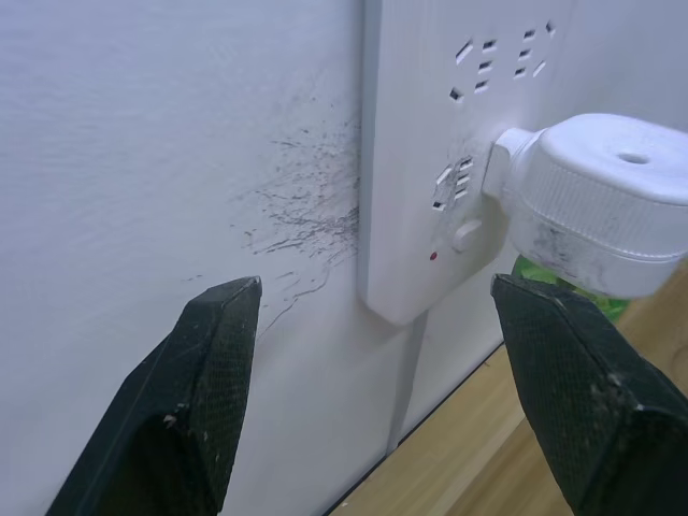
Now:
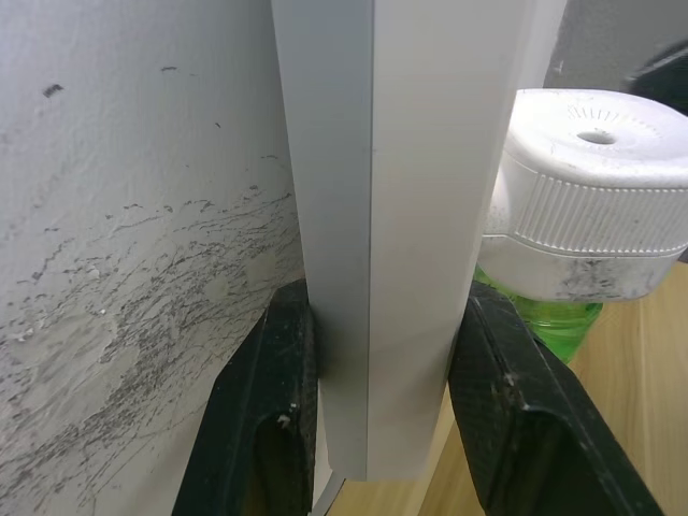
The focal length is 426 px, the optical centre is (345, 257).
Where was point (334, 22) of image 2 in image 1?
out of view
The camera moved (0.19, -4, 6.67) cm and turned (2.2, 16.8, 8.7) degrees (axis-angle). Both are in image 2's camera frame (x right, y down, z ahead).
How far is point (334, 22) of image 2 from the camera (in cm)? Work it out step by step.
In image 1: out of view, so can't triangulate
Estimated depth ≈ 5.0 cm
